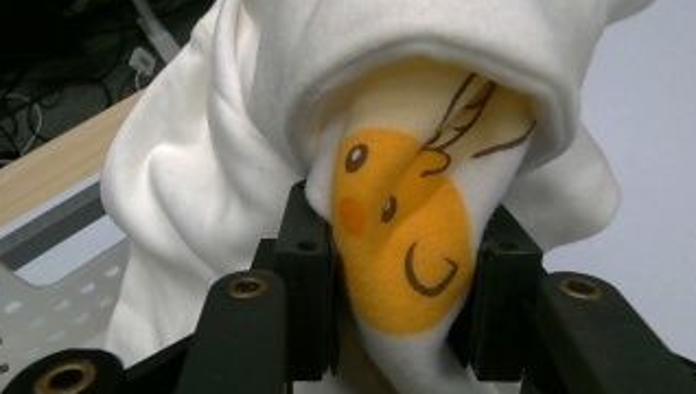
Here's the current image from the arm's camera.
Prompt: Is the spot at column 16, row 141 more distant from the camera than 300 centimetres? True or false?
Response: False.

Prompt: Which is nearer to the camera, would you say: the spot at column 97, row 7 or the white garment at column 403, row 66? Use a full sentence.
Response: Of the spot at column 97, row 7 and the white garment at column 403, row 66, the camera is closer to the white garment at column 403, row 66.

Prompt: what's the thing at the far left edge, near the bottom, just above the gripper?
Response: It's a light grey plastic piece with holes in it, maybe a basket.

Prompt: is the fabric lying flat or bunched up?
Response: bunched up

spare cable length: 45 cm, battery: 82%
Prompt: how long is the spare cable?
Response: The spare cable is 45 cm long.

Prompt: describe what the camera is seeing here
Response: A black two-jaw gripper is holding a white piece of fabric with a yellow cartoon face printed on it, with a wooden edge and some dark cables in the background.

